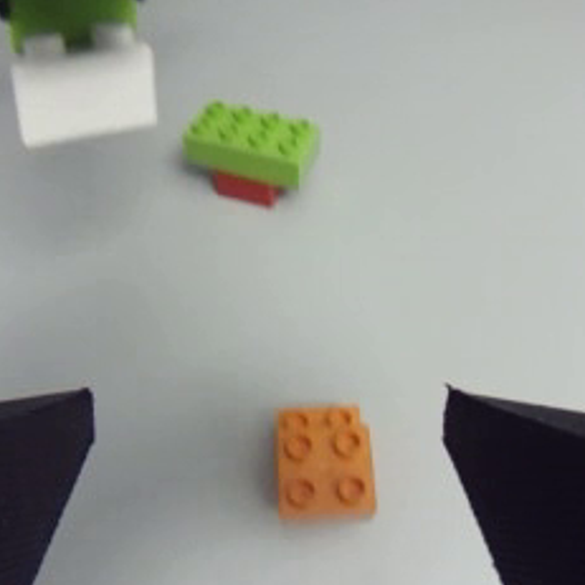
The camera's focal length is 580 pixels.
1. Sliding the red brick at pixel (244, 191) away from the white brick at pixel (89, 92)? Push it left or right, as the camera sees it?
Right.
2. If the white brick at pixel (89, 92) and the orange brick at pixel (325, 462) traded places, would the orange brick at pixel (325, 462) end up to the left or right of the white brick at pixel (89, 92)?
Left.
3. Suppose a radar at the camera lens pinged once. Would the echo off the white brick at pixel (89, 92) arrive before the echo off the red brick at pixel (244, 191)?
Yes.
